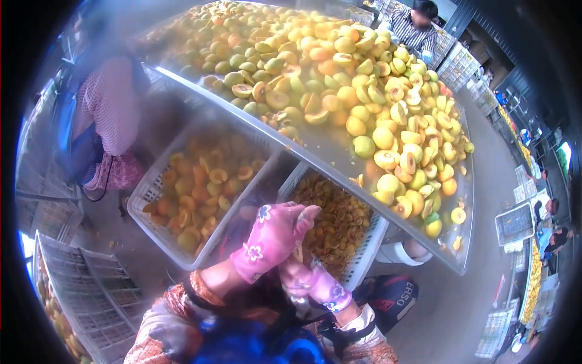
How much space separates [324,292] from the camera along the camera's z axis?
0.837 ft

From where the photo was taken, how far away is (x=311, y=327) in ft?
1.099

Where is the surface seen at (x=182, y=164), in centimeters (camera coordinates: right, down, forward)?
(-43.1, -8.3, 58.2)

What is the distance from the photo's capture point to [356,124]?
472 mm

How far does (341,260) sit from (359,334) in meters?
0.375

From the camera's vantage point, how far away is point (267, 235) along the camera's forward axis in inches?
9.73

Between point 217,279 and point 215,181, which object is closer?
point 217,279

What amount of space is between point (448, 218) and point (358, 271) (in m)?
0.372

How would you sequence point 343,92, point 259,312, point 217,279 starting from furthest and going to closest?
point 343,92
point 259,312
point 217,279

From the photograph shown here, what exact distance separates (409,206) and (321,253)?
0.351m

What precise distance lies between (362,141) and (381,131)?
6.5 cm

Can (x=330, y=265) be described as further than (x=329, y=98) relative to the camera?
Yes

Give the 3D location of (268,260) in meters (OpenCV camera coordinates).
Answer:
(-0.043, 0.103, 0.244)

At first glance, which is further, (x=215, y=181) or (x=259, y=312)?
(x=215, y=181)

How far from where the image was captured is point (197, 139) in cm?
63.1

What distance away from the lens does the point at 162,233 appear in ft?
1.716

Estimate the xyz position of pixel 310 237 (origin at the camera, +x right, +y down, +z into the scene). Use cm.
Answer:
(3.7, 17.4, 63.2)

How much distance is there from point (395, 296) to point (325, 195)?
478mm

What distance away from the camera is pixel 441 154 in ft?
1.678

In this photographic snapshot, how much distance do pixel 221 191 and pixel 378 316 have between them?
1.968 feet

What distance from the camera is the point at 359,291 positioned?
1.358ft

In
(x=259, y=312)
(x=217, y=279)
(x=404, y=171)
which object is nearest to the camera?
(x=217, y=279)

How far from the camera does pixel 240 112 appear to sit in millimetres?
416
